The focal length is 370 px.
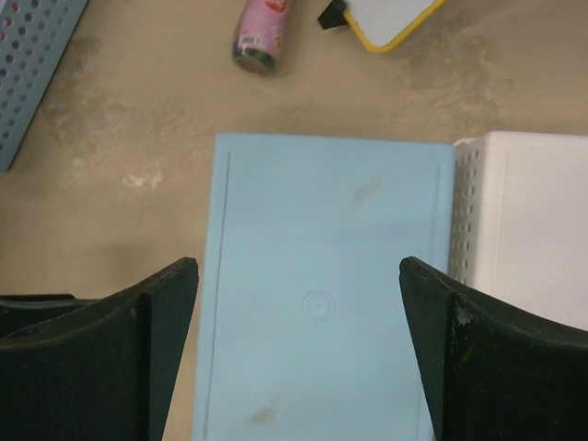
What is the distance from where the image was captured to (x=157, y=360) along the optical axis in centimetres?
10.8

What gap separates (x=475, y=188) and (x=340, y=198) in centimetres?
10.2

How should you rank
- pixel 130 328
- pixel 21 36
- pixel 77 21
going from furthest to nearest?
1. pixel 77 21
2. pixel 21 36
3. pixel 130 328

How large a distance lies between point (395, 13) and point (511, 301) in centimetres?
25.7

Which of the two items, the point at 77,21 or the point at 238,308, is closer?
the point at 238,308

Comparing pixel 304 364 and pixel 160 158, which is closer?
pixel 304 364

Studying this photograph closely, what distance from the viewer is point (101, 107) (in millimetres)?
405

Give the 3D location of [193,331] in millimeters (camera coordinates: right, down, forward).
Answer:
(-105, 117, 382)

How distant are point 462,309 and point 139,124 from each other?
0.394 meters

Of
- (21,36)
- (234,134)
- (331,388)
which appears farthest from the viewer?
(21,36)

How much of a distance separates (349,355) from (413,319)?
159 mm

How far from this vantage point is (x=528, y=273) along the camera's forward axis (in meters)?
0.261

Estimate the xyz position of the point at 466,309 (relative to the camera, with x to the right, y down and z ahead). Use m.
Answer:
(0.043, 0.022, 0.089)

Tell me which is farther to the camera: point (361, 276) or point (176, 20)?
point (176, 20)

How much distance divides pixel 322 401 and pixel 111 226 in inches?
11.22

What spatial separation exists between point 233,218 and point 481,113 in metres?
0.258

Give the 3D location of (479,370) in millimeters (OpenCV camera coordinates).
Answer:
(43, 35, 82)

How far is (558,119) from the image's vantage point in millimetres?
339

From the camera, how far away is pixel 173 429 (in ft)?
1.256

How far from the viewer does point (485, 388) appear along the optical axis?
7.9 cm

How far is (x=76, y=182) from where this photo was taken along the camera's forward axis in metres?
0.406

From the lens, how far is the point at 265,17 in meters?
0.338

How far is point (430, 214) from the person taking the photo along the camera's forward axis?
271 millimetres
